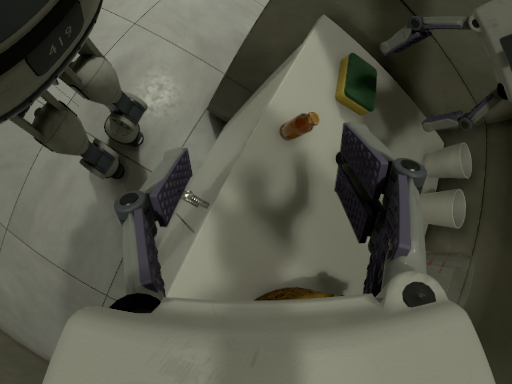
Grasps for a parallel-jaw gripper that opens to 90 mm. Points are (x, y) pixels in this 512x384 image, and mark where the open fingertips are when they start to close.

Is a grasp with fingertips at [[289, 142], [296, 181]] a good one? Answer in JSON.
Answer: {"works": false, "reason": "misses"}

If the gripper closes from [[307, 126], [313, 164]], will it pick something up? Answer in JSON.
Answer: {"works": false, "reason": "finger_hits_object"}

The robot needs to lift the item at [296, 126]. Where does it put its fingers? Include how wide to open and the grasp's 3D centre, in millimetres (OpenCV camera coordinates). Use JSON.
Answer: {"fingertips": [[290, 110], [307, 142]], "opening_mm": 46, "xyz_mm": [55, -83, 303]}

